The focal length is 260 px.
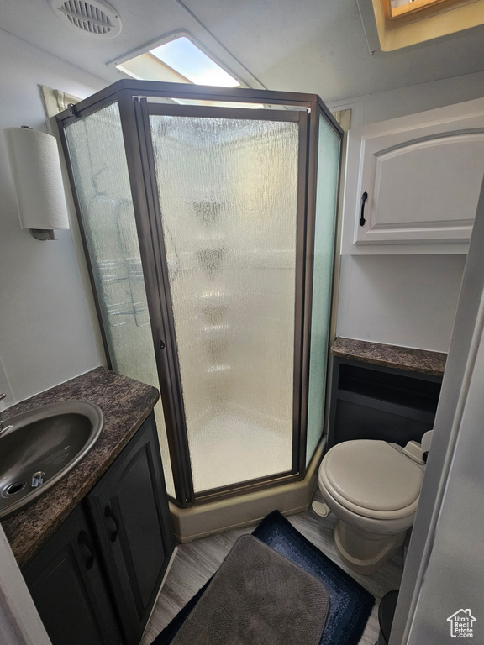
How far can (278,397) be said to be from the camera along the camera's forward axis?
1.45 meters

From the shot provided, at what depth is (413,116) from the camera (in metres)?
1.14

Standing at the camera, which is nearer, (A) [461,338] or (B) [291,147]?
(A) [461,338]

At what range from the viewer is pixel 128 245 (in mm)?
1138

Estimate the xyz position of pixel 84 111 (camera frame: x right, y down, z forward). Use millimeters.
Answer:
(-625, -839, 1043)

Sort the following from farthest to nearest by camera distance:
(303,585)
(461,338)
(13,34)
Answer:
(303,585), (13,34), (461,338)

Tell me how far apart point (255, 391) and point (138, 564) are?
84 centimetres

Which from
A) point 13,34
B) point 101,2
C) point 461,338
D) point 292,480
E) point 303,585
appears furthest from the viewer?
point 292,480

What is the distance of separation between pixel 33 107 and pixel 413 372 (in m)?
2.13

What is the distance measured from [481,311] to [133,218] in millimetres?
1126

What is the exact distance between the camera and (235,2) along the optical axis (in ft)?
2.73

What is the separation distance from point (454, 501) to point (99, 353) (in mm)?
1521

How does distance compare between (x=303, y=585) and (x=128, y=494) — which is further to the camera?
(x=303, y=585)

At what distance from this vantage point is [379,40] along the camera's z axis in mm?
951

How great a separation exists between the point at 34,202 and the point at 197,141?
0.67 m

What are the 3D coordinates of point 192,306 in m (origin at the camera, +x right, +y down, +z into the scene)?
(-0.23, -0.07, 1.21)

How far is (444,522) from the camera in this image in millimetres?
340

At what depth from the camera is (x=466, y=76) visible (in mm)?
1194

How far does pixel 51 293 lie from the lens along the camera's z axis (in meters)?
1.21

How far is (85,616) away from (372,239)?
69.1 inches

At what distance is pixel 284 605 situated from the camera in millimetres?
1127

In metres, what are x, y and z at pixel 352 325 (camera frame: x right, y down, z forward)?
(0.72, 0.02, 1.71)
